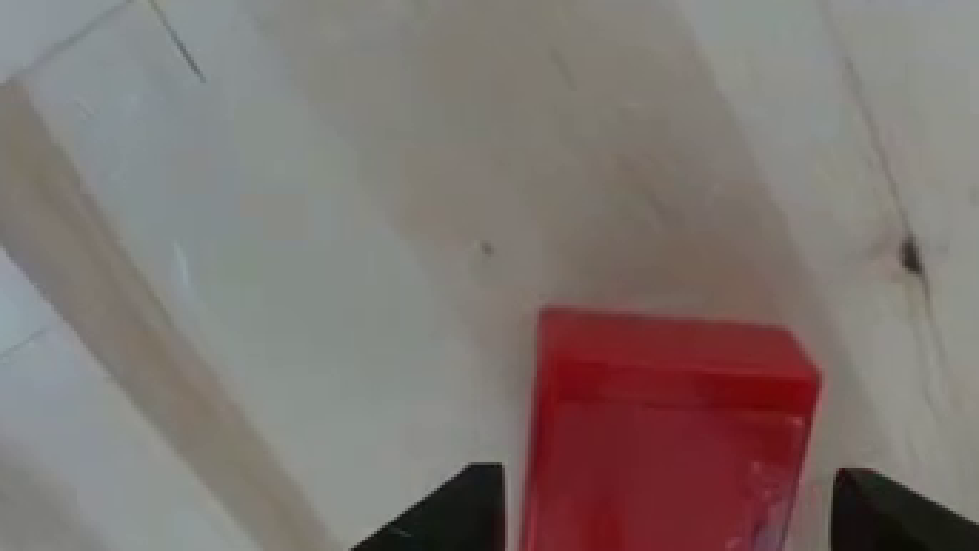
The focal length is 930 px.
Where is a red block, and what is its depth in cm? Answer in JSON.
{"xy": [675, 403], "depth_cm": 11.2}
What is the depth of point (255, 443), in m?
0.129
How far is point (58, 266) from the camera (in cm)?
11.7
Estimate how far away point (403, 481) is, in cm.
13.2
